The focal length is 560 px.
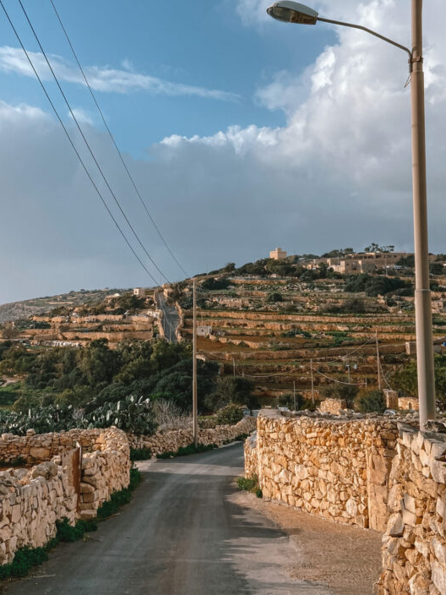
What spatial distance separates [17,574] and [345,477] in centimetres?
658

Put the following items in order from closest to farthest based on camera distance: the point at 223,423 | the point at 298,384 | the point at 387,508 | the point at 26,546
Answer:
1. the point at 26,546
2. the point at 387,508
3. the point at 223,423
4. the point at 298,384

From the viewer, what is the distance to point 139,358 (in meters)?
48.7

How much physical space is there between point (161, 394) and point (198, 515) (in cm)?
2785

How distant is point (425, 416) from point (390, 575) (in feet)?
5.05

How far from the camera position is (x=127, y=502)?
14.5 m

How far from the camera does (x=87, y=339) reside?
68500 millimetres

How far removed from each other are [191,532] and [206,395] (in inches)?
1383

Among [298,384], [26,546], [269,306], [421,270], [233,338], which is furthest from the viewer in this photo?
[269,306]

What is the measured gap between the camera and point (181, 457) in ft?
88.4

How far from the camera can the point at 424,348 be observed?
6038 millimetres

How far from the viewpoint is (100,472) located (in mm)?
12682

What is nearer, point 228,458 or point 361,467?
point 361,467

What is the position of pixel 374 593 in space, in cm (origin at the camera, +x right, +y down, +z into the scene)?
(169, 331, 678)

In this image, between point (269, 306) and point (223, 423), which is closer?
point (223, 423)

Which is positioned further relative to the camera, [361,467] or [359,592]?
[361,467]

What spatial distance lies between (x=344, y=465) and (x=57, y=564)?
5912mm

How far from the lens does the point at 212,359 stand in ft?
175

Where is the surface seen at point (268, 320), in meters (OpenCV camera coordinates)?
(5.38, 2.72, 68.64)

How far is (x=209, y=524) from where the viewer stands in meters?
11.9

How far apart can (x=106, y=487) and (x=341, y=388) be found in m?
33.4

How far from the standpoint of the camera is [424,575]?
16.9 feet

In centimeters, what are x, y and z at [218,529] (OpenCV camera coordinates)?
(-11, 445, 1139)
